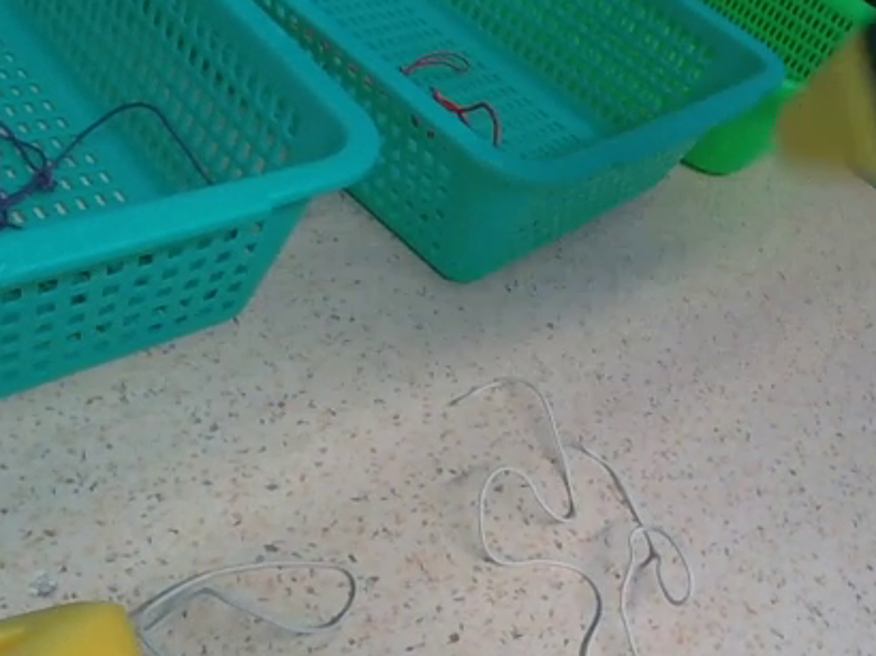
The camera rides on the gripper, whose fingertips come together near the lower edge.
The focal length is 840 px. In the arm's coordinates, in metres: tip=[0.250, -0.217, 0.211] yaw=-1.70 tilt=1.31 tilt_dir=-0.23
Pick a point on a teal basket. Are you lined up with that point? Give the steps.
Teal basket: at (82, 18)
Going straight down, the gripper lands: below the picture
Offset right in the picture ≈ -0.196 m
Offset up in the picture ≈ 0.365 m
Picture right, in the arm's axes = (cos(yaw), sin(yaw)) = (cos(-1.70), sin(-1.70)) = (-0.129, -0.992)
Picture up, in the arm's axes = (-sin(yaw), cos(yaw)) = (0.992, -0.129)
Move = offset right × picture right + offset up × picture up = -0.196 × (-0.129, -0.992) + 0.365 × (0.992, -0.129) = (0.387, 0.147) m
New position = tip + move = (0.250, -0.217) + (0.387, 0.147) = (0.637, -0.070) m
Length of the move = √(0.387² + 0.147²) = 0.414 m
Lined up (within 0.02 m)? 0.414 ≥ 0.02, so no
